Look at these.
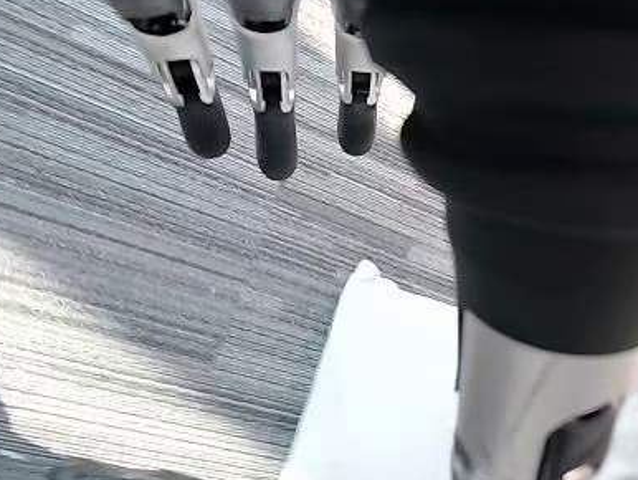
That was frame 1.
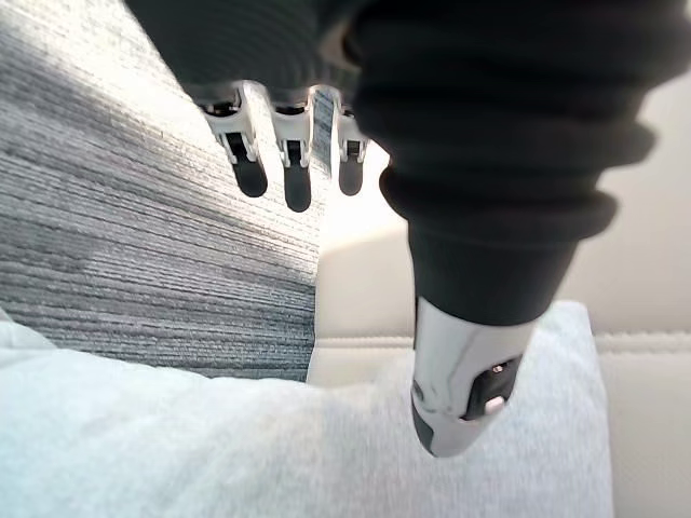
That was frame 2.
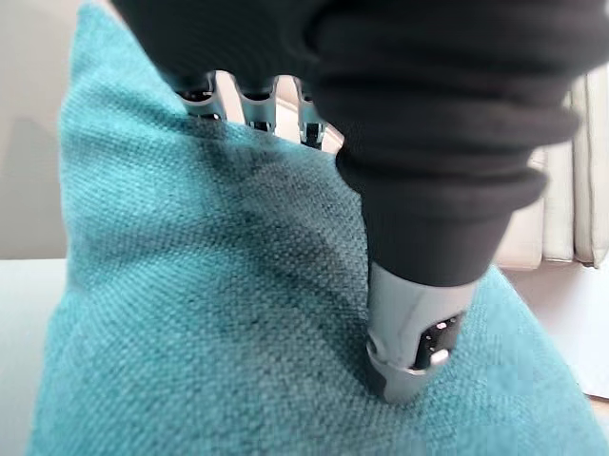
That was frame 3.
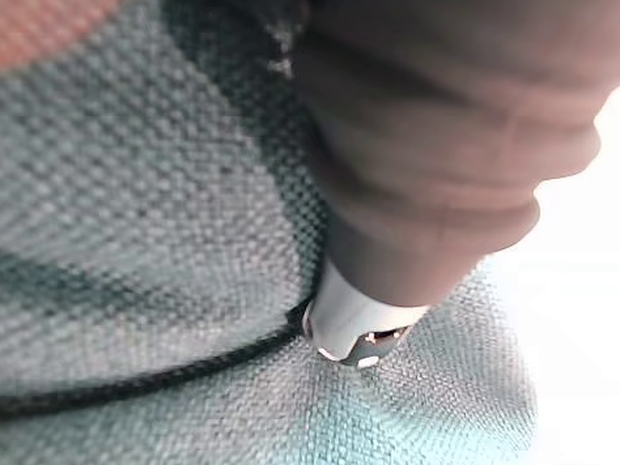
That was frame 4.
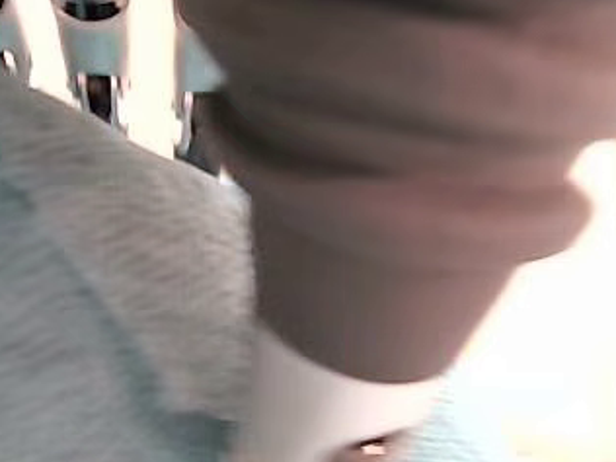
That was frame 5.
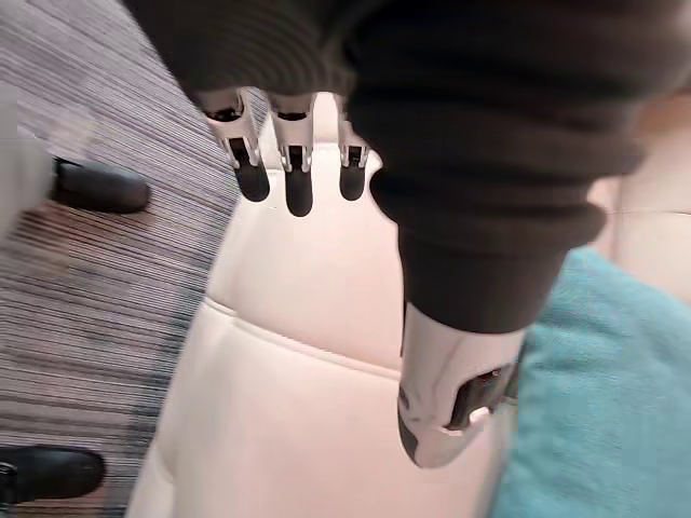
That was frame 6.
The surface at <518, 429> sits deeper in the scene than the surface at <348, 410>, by 6.8cm.
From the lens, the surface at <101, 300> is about 49.0cm away.
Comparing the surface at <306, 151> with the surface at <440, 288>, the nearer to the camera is the surface at <440, 288>.
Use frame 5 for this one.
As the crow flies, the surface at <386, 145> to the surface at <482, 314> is 2.8cm.
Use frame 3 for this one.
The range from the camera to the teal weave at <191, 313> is 8.1cm.
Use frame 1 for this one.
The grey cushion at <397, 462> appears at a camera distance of 47.6cm.
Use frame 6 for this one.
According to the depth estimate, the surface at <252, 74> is 7.4cm from the camera.
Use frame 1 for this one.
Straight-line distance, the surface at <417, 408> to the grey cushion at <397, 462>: 5.6cm.
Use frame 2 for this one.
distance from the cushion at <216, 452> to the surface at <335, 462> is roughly 4.0cm
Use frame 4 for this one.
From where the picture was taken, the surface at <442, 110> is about 6.3cm away.
